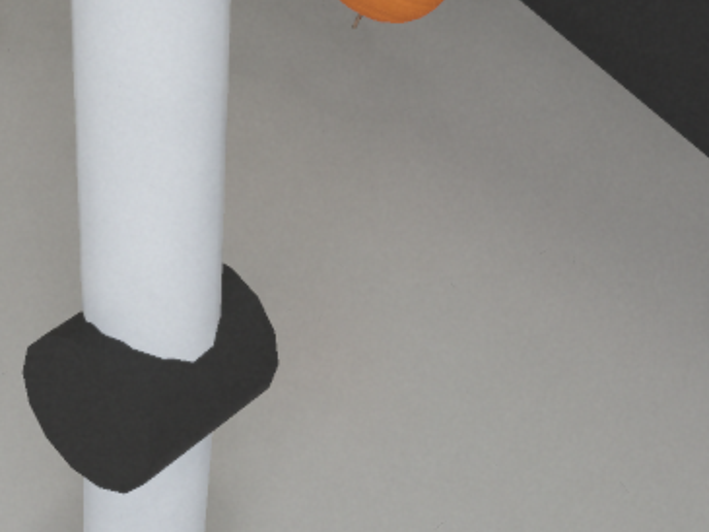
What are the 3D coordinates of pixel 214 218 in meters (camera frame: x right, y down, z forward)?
(-0.040, -0.014, 0.419)

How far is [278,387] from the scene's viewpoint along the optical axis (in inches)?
27.87

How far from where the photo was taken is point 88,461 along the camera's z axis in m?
0.45

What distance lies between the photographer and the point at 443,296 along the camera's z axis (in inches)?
30.69

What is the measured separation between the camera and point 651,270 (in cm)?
81.9

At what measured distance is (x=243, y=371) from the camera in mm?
458

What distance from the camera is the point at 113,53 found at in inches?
14.73

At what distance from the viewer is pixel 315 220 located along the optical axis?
82.0 cm

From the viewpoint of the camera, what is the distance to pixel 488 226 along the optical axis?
83.4 cm

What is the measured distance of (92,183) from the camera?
1.326 ft
